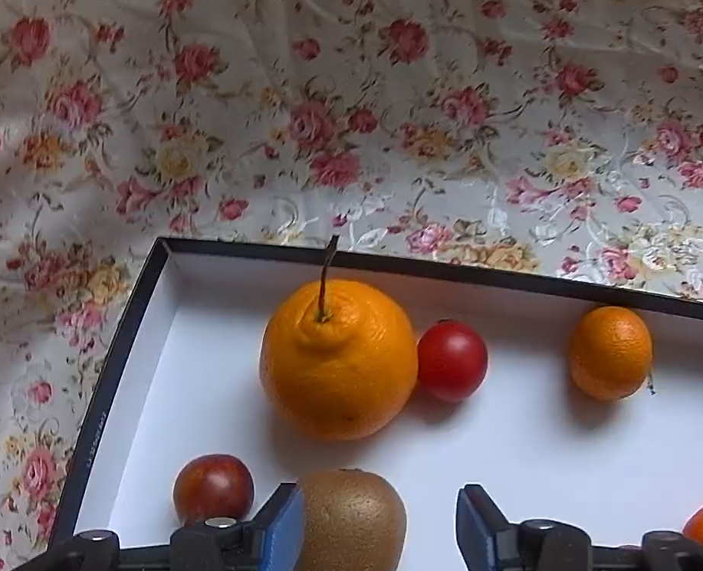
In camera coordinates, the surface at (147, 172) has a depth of 32.0 centimeters.
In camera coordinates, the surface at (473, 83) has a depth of 32.7 centimeters.
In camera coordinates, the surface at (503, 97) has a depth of 33.1 centimeters.
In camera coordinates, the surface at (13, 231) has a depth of 27.0 centimeters.
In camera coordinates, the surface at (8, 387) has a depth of 29.2 centimeters.
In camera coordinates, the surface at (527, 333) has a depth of 27.6 centimeters.
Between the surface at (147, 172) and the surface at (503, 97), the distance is 21.7 centimeters.
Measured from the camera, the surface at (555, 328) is 27.5 centimeters away.
